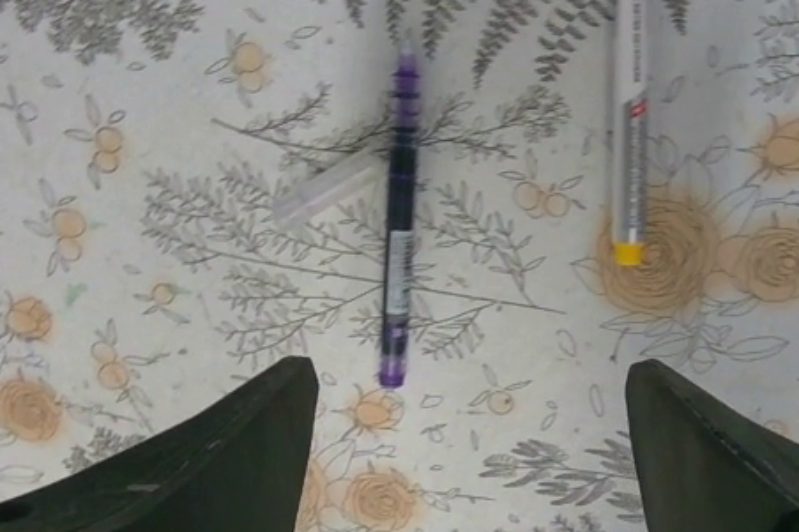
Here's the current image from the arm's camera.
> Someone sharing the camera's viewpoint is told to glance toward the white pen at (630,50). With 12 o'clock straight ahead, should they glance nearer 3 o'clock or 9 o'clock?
3 o'clock
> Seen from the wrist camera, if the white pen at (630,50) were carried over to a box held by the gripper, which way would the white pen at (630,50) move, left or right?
left
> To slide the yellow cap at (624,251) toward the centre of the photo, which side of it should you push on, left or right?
right
